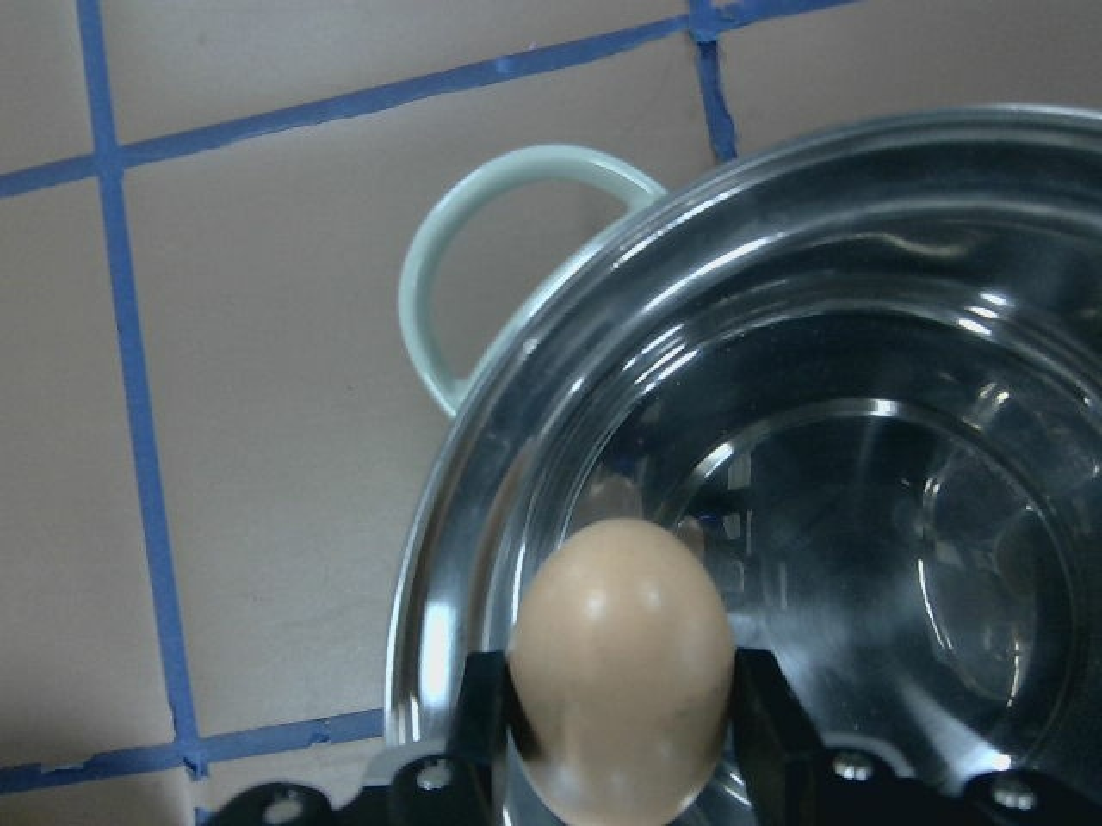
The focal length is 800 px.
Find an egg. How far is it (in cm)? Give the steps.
Location: (622, 646)
Edges: (510, 671), (732, 671)
Size in the image = 732 - 510 = 222 px
Real size: about 4.0 cm
Depth = focal length * real size / size in the image = 800 * 4.0 / 222 = 14.4 cm
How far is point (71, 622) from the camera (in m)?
0.31
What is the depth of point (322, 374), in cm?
31.0
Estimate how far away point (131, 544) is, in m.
0.31
